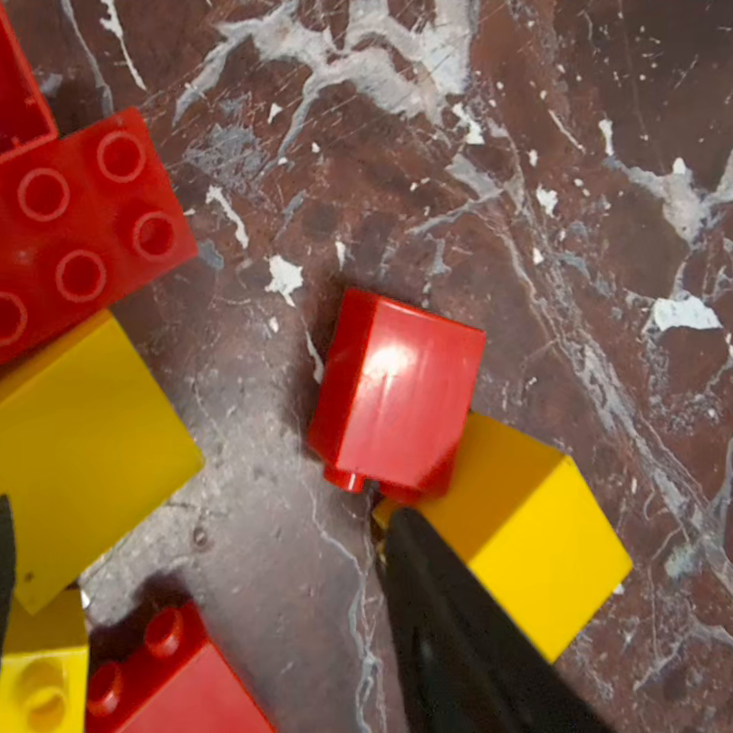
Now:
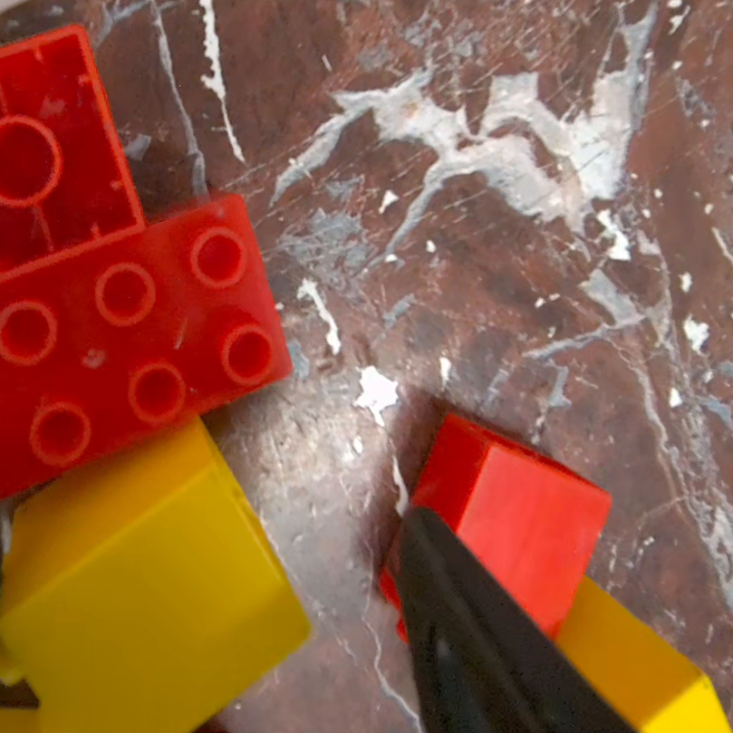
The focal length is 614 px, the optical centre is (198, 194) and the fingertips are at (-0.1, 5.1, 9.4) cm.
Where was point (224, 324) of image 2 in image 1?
[132, 214]
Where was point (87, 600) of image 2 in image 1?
[13, 436]
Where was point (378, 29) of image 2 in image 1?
out of view
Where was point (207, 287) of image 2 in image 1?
[113, 183]
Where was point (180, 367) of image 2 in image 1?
[98, 252]
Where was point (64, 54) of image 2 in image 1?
out of view
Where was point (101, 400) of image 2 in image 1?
[33, 287]
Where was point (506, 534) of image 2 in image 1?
[401, 375]
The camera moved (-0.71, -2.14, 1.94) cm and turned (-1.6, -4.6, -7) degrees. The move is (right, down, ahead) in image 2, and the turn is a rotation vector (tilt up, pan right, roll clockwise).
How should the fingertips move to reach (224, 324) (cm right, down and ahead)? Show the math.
In image 1: (132, 214)
Lens distortion: small
Corrected for the turn = (132, 214) rotated by (1.6, 4.6, 7) degrees = (181, 192)
Parallax in y = 192 − 324 = -132 px
Pixels from centre = 192 − 194 = -2 px
Depth = (focal length × move down − pixels from centre × move ahead) ÷ parallax = (614 × (-2.14) − (-2) × 1.94) ÷ (-132) = (-1313.96 − (-3.88)) ÷ (-132) = -1310.08 ÷ (-132) = 9.9 cm
Right of the camera = (x − centre x) × depth ÷ focal length = (224 − 198) × 9.9 ÷ 614 = 0.4 cm
Down from the camera = (y − centre y) × depth ÷ focal length = (324 − 194) × 9.9 ÷ 614 = 2.1 cm
From the fingertips = (right, down, depth) − fingertips = (0.4, 2.1, 9.9) − (-0.1, 5.1, 9.4) = (0.5, -3.0, 0.5) cm
Would closing now pinch that exact spot? no
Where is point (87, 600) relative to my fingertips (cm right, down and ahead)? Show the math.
In image 1: (13, 436)
Lens distortion: small
Corrected for the turn = (13, 436) rotated by (1.6, 4.6, 7) degrees = (41, 391)
Parallax in y = 391 − 600 = -209 px
Pixels from centre = 391 − 194 = 197 px
Depth = (focal length × move down − pixels from centre × move ahead) ÷ parallax = (614 × (-2.14) − 197 × 1.94) ÷ (-209) = (-1313.96 − 382.18) ÷ (-209) = -1696.14 ÷ (-209) = 8.1 cm
Right of the camera ≈ -1.5 cm
Down from the camera ≈ 5.0 cm
From the fingertips = (right, down, depth) − fingertips = (-1.5, 5.0, 8.1) − (-0.1, 5.1, 9.4) = (-1.4, -0.1, -1.3) cm
Would closing now pinch that exact spot? yes
